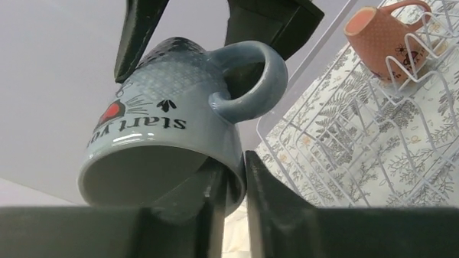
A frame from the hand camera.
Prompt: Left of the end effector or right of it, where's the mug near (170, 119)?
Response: left

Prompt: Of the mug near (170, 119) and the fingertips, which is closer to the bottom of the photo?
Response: the fingertips

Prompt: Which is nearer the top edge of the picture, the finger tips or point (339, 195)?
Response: the finger tips

